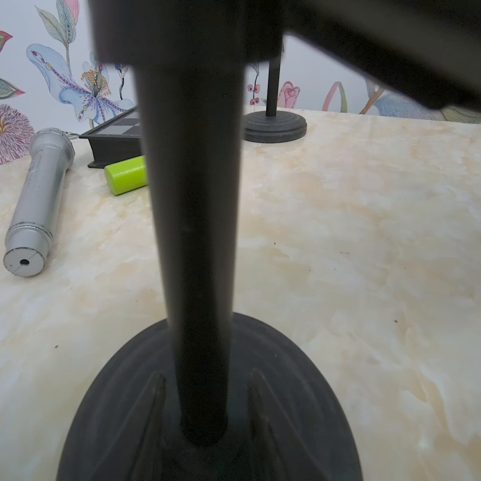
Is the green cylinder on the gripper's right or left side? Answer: Left.
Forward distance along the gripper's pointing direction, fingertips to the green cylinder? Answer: About 22.2 cm.
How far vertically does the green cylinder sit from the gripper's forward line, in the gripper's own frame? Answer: Up 1.0 cm.
